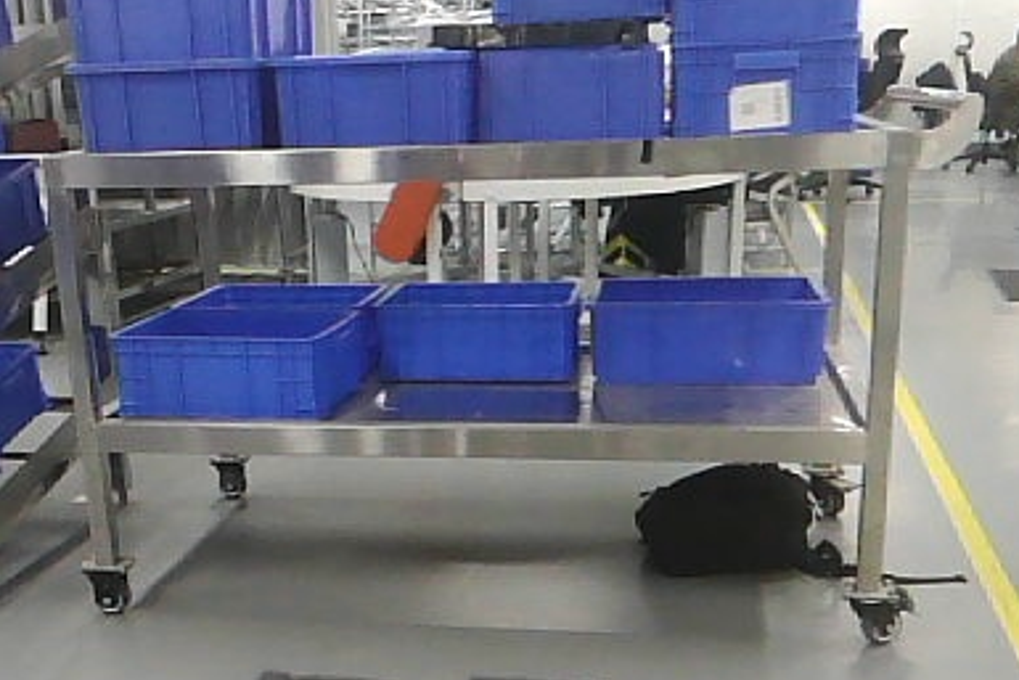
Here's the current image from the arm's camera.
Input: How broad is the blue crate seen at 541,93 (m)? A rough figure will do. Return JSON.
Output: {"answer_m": 0.14}
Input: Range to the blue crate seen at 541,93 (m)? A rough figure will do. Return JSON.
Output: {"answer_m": 2.21}
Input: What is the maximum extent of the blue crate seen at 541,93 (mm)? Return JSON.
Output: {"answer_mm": 302}
